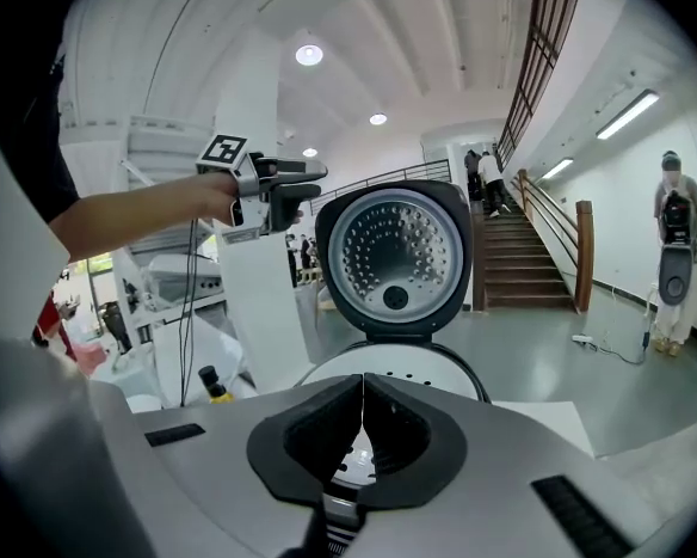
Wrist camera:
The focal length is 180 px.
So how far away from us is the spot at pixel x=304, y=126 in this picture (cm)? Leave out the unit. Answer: 502.7
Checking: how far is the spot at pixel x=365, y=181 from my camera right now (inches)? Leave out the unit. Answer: 253.4
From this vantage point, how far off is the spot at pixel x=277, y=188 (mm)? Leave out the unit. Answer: 269
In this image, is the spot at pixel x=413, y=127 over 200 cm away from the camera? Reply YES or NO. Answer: YES
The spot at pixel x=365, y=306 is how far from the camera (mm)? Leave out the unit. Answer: 339
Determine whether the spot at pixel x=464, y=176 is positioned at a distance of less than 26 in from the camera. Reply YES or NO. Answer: NO
